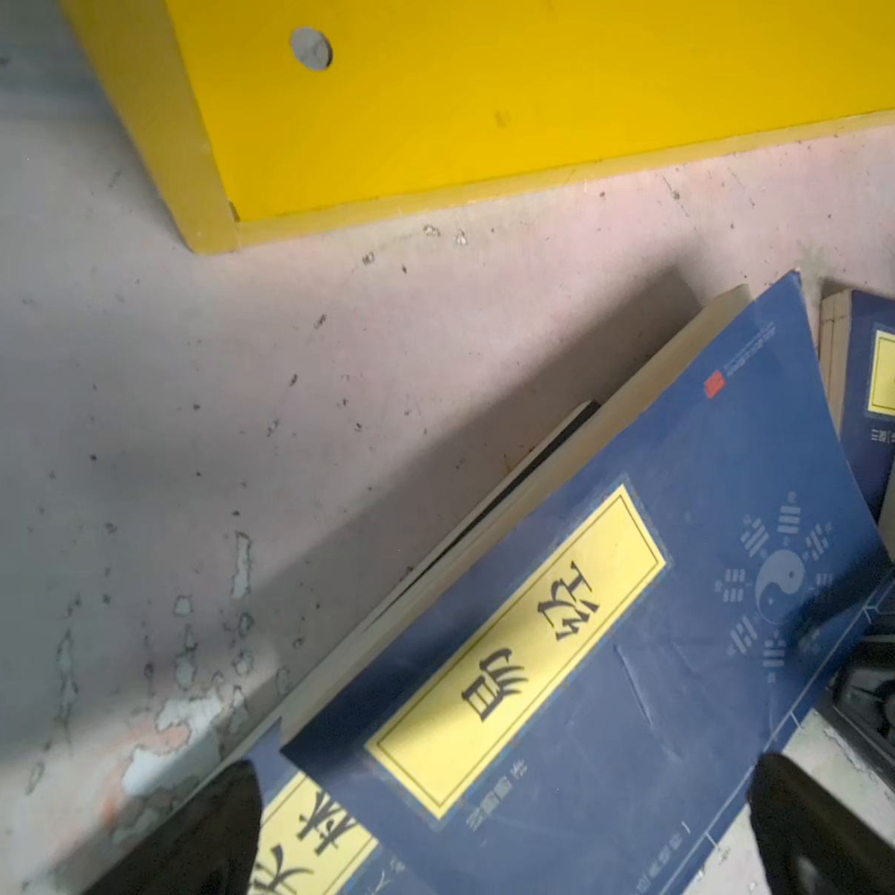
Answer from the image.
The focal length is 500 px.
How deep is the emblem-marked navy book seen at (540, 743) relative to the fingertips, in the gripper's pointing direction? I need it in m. Around 0.030 metres forward.
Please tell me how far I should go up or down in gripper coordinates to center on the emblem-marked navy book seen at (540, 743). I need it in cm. The gripper should go 2.9 centimetres down.
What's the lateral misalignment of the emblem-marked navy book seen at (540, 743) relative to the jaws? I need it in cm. Approximately 1.1 centimetres to the right.
